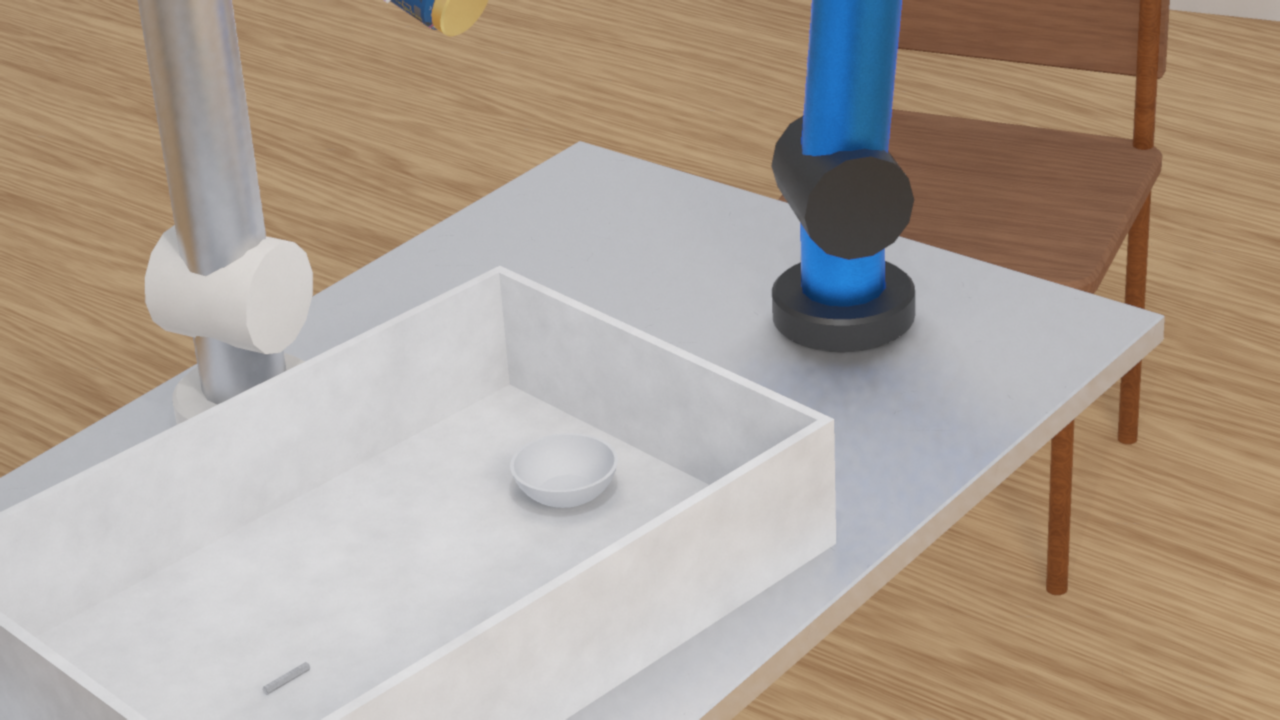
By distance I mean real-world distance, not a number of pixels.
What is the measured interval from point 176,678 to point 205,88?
48.9 centimetres

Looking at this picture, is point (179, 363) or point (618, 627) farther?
point (179, 363)

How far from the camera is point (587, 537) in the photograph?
2.057 m

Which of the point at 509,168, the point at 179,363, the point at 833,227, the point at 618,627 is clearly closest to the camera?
the point at 618,627

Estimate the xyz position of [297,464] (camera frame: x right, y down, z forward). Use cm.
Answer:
(-29.2, 8.9, 211.9)

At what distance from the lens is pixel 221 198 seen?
6.900 ft

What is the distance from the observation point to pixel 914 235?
309.3cm

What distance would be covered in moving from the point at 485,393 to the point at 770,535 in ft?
1.296

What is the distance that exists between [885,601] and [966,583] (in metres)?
0.113

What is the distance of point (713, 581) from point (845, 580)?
122 millimetres

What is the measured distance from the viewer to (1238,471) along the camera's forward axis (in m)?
3.424

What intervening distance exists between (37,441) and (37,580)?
5.757ft

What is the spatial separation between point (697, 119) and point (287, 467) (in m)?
2.480

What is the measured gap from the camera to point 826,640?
3.146 m

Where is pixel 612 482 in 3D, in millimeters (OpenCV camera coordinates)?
(-24, 105, 2126)

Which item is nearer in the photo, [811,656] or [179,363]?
[811,656]

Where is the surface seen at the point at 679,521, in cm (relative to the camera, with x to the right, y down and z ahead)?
(3.0, 12.2, 187.5)

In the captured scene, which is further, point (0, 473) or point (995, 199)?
point (0, 473)

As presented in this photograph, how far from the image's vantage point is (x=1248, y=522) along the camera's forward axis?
331.8cm

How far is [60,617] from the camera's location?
1.990m

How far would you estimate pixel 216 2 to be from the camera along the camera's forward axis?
202.7 centimetres

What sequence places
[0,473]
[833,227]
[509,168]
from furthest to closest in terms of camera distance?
[509,168] > [0,473] > [833,227]

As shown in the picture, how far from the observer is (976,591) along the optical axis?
10.558ft
